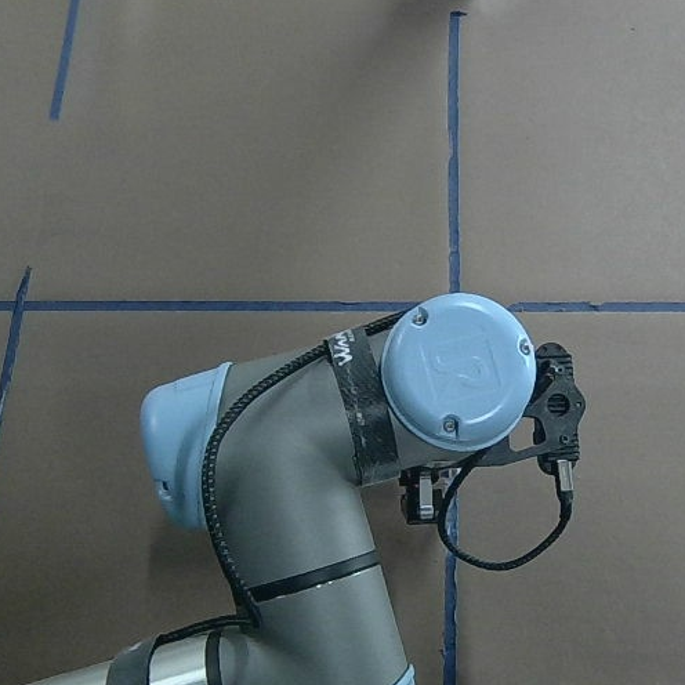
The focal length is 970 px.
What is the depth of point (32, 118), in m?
0.970
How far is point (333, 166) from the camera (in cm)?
94.8
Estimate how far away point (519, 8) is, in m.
1.022
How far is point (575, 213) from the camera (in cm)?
93.4
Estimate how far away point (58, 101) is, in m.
0.975
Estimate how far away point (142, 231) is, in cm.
92.3
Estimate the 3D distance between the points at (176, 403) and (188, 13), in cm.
72.1
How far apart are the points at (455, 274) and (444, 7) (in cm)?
31.9
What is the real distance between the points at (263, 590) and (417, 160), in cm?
59.8
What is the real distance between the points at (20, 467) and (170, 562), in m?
0.159
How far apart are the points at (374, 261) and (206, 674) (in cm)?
53.1
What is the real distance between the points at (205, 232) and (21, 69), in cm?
27.9
